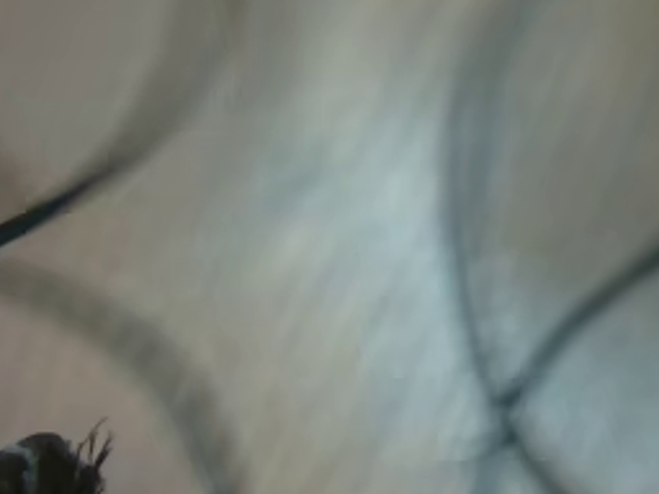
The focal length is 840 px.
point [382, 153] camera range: 10.0 inches.
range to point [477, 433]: 10.2 inches.
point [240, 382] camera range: 11.0 inches.
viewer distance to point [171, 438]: 11.4 inches.
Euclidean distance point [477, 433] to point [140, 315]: 4.4 inches.
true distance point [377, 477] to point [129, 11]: 6.4 inches.
